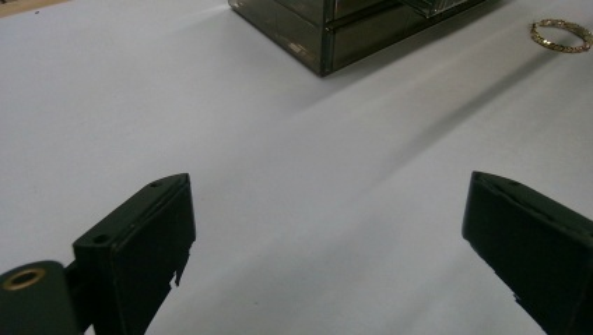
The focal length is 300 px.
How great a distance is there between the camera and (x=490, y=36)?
246mm

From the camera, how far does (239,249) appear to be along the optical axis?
13.8cm

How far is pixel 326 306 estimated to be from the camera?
0.404 feet

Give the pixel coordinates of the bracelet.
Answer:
[560,34]

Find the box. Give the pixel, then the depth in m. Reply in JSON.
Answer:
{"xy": [336, 27], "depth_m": 0.188}

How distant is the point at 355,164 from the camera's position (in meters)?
0.167

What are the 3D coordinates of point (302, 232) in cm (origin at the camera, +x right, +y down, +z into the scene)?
(0.3, 3.0, 14.3)

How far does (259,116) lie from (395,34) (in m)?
0.127

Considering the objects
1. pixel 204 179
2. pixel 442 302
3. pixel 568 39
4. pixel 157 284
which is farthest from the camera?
pixel 568 39

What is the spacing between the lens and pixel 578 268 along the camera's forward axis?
2.37 inches

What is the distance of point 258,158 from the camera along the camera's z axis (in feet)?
0.560

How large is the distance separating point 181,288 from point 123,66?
18.0 cm

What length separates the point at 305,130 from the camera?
18.4cm

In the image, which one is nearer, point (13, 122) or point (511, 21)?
point (13, 122)

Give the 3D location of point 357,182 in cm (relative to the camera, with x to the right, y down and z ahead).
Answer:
(3.2, 0.8, 16.0)

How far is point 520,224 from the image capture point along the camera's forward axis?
6.8cm

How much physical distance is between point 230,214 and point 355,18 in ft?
0.474

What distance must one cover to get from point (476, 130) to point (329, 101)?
3.58 inches
